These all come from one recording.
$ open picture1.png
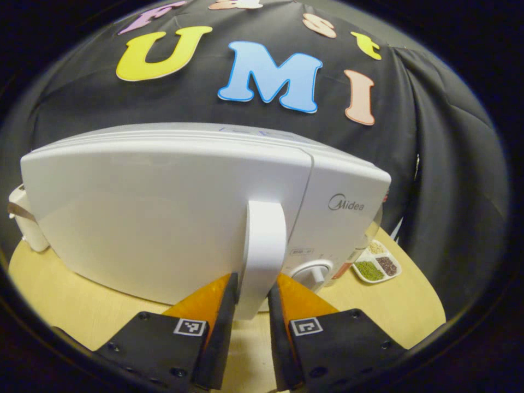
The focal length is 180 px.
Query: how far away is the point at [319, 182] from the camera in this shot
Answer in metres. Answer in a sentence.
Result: In camera coordinates, the point at [319, 182] has a depth of 0.101 meters.
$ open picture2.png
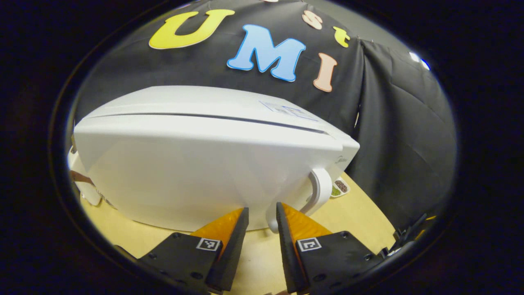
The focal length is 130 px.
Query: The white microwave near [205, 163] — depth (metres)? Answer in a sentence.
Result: The depth of the white microwave near [205, 163] is 0.091 meters.
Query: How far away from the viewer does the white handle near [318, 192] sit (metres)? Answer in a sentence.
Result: Seen from the camera, the white handle near [318, 192] lies at a depth of 0.119 meters.
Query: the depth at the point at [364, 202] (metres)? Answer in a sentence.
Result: The camera is separated from the point at [364, 202] by 0.389 meters.
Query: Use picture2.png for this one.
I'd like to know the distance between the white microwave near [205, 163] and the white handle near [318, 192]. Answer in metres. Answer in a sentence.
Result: The vector from the white microwave near [205, 163] to the white handle near [318, 192] has a length of 0.111 meters.
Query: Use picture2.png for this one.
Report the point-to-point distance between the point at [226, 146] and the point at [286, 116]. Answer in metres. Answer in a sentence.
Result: Measured in 3D, the distance from the point at [226, 146] to the point at [286, 116] is 0.104 meters.
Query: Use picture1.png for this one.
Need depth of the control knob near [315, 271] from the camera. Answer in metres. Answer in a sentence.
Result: The distance between the lens and the control knob near [315, 271] is 0.136 meters.
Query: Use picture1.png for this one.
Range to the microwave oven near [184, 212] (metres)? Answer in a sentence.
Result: The range from the camera to the microwave oven near [184, 212] is 0.099 meters.
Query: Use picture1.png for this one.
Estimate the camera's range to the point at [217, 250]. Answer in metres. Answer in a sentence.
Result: The range from the camera to the point at [217, 250] is 0.116 meters.
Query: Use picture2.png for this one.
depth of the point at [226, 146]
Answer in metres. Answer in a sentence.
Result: Looking through the camera, the point at [226, 146] is about 0.087 meters away.
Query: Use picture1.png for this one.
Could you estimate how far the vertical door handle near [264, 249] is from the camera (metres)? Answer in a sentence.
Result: The vertical door handle near [264, 249] lies at roughly 0.086 meters from the camera.
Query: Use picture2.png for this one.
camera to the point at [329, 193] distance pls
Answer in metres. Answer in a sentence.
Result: Relative to the camera, the point at [329, 193] sits at a depth of 0.122 meters.
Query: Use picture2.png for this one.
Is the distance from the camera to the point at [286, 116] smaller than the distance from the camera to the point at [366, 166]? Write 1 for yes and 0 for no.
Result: 1
